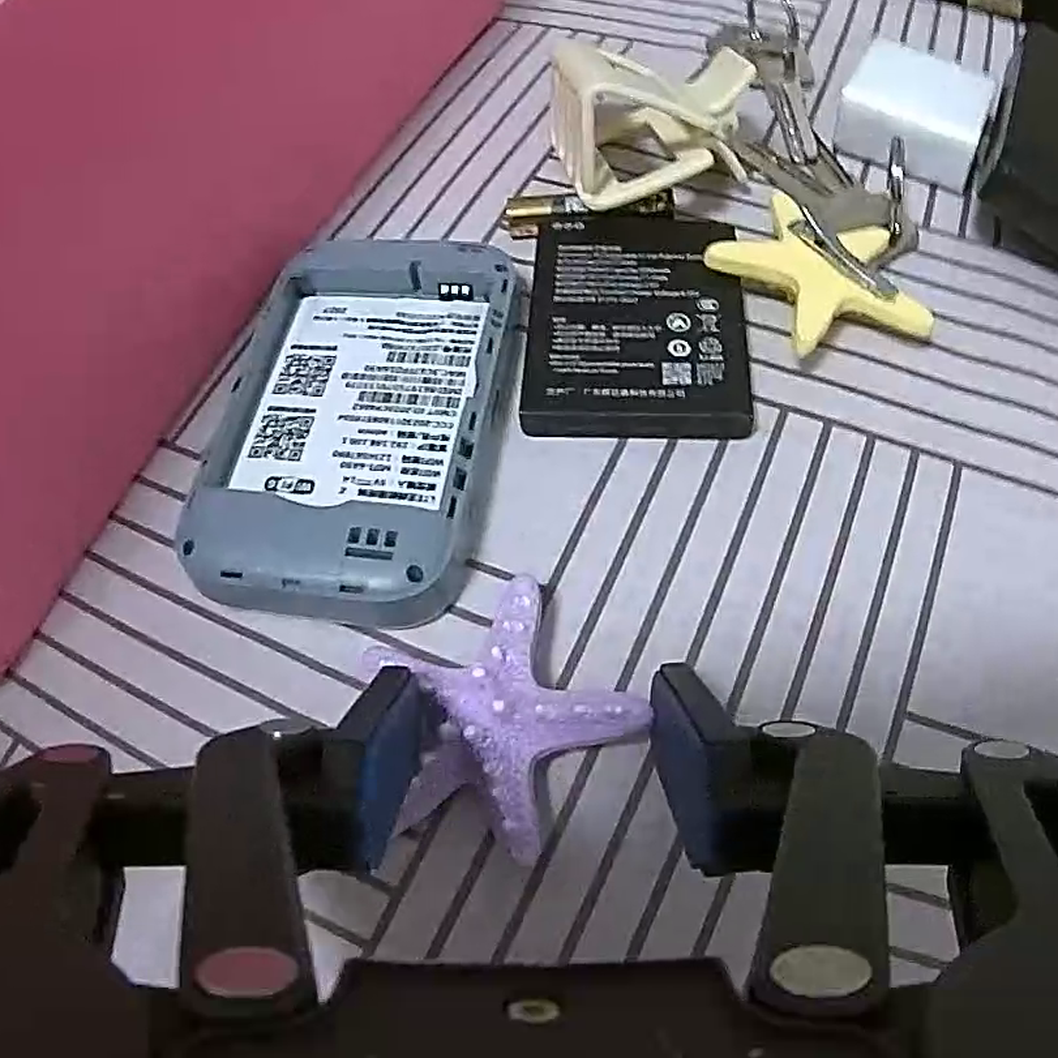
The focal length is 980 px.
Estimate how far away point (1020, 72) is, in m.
0.237
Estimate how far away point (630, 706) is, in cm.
17.0
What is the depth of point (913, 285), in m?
0.231
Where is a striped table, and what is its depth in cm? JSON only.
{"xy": [1002, 587], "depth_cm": 18.0}
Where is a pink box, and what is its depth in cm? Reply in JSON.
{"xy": [89, 222], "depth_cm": 18.4}
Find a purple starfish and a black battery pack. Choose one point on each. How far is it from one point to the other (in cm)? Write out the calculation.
Purple starfish: pixel (506, 679), depth ≈ 17.5 cm
Black battery pack: pixel (637, 333), depth ≈ 22.0 cm
Offset in the image plane ≈ 7.5 cm
Depth offset = 22.0 - 17.5 = 4.5 cm
Straight-line distance = √(offset in the image plane² + depth offset²) = √(7.5² + 4.5²) = 8.7 cm
